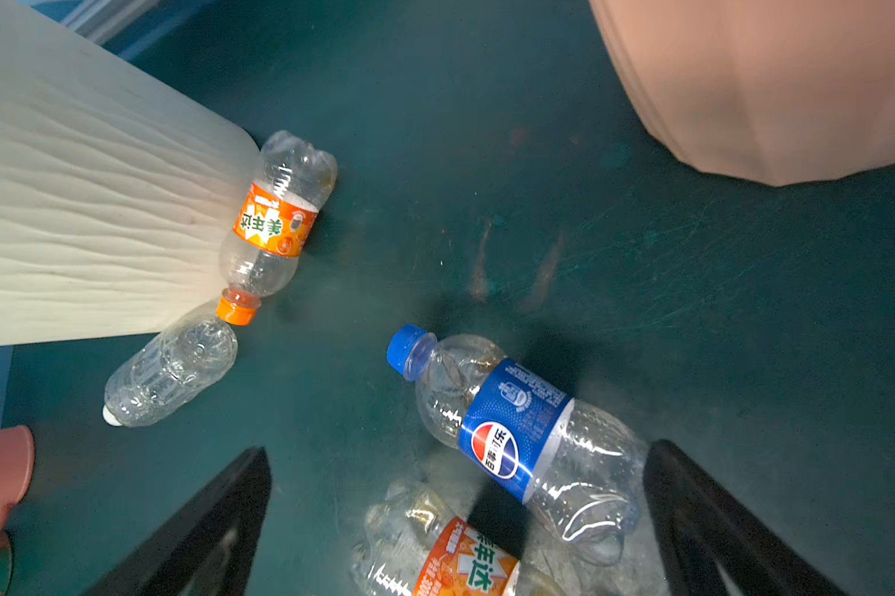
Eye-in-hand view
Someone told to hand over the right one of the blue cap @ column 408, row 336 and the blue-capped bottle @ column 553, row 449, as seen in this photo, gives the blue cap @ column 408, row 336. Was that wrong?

yes

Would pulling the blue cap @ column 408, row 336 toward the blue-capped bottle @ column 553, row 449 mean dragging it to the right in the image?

yes

